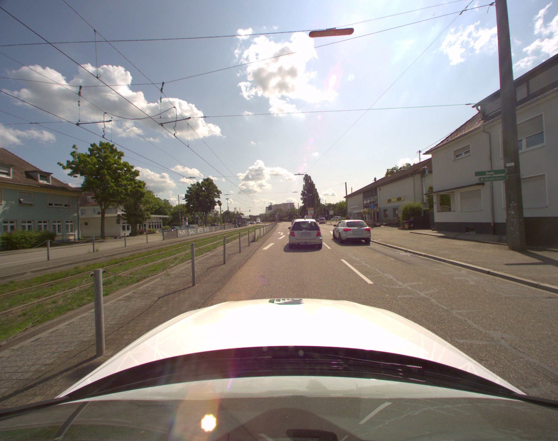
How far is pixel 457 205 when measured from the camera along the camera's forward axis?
1520 cm

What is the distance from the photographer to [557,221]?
26.7 ft

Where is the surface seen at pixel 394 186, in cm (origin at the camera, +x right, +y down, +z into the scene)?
(1701, -493, 3195)

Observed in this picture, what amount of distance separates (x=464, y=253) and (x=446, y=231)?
32.9 ft

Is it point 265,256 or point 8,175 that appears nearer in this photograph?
point 265,256

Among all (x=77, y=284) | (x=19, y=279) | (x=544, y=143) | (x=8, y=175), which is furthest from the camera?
(x=8, y=175)

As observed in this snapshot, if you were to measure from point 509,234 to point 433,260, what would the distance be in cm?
353

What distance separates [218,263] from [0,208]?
2785 centimetres

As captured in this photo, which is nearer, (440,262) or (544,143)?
(440,262)

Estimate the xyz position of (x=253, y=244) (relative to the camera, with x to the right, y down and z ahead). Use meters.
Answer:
(-1.70, 1.47, 12.09)

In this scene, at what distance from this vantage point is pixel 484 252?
7.65 m

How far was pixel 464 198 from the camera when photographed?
14.7m

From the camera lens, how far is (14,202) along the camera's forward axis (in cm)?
2089

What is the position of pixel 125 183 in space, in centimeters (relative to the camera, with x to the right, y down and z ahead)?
(-1943, -436, 2572)

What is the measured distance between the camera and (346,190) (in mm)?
60543

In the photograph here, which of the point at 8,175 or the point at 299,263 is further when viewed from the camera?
the point at 8,175

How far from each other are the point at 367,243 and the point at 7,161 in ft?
124

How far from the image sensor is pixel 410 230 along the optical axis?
18516 mm

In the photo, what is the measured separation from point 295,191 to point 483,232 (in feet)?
161

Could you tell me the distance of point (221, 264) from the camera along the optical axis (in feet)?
21.9

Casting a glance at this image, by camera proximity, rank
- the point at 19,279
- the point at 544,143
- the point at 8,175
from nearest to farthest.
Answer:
the point at 19,279, the point at 544,143, the point at 8,175

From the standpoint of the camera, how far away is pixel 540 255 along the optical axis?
6.61m

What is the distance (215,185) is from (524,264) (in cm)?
5730
